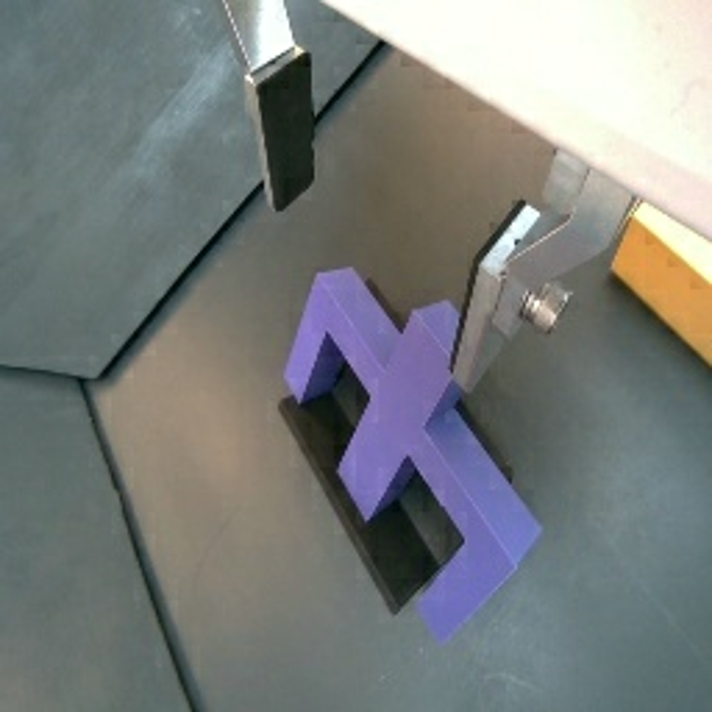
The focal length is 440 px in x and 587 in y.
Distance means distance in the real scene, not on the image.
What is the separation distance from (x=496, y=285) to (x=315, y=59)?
0.311 metres

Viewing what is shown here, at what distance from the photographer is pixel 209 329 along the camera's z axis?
0.361 metres

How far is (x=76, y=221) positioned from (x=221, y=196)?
11.5 cm

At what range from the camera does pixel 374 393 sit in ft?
0.778

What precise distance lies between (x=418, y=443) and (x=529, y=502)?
0.300 ft

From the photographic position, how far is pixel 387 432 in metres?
0.234

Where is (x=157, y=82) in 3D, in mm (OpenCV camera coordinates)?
(-150, -161, 338)

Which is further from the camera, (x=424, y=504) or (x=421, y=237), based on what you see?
(x=421, y=237)

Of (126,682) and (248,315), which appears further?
(248,315)

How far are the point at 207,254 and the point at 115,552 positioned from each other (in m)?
0.193

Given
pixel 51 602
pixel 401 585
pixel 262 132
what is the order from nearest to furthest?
pixel 262 132 < pixel 401 585 < pixel 51 602

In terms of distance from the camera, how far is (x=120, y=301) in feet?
1.205

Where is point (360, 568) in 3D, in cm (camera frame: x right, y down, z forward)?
(0.8, 10.5, 28.3)

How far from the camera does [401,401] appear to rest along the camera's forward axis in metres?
0.223

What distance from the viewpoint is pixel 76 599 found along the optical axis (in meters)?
0.299

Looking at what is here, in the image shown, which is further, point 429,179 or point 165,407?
point 165,407

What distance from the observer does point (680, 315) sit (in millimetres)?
242

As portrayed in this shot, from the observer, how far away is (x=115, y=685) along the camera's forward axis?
281mm

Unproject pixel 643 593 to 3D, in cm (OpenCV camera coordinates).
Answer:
(16.2, 9.8, 23.5)

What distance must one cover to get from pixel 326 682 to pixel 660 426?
23.3 centimetres

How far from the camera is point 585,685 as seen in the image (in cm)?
23.4

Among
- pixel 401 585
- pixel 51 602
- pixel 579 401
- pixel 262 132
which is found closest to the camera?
pixel 262 132

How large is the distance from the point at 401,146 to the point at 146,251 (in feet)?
0.727
